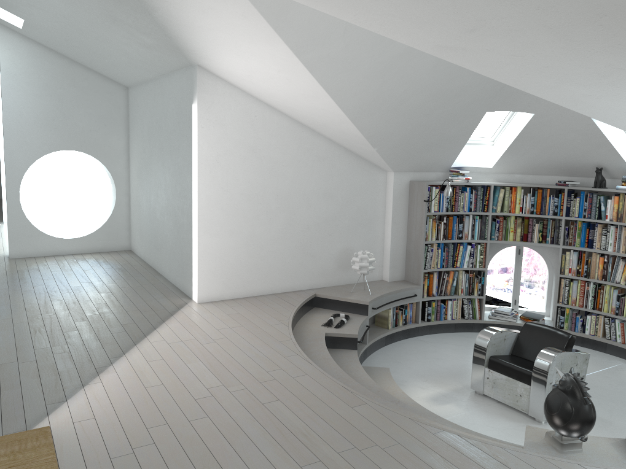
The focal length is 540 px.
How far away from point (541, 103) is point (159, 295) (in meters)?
4.88

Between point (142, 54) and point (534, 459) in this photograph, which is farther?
point (142, 54)

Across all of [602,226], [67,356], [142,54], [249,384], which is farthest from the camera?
[602,226]

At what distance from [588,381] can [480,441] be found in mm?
3281

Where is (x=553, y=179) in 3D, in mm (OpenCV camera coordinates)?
(3241, -743, 7328)

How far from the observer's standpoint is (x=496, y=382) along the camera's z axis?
5.44 metres

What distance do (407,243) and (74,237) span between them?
5.16 meters

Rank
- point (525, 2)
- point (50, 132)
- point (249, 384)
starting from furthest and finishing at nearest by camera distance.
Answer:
1. point (50, 132)
2. point (249, 384)
3. point (525, 2)

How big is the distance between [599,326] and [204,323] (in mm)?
4934

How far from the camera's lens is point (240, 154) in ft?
20.1

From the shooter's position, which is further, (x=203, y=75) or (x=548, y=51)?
(x=203, y=75)

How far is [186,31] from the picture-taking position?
482 centimetres

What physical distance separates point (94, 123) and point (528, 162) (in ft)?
21.0

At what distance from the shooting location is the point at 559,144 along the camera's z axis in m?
6.65

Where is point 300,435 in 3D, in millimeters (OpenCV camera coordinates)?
(-77, 1255, 3439)

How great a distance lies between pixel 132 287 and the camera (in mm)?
6715

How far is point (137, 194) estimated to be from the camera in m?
8.35

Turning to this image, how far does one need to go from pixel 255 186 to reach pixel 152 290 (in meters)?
1.81

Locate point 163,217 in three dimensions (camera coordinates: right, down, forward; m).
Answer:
(-1.98, -0.23, 7.18)

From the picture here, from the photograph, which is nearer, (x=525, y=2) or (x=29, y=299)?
(x=525, y=2)

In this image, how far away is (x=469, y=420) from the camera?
5.11 m

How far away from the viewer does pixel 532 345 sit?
561 centimetres

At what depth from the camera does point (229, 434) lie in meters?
3.42
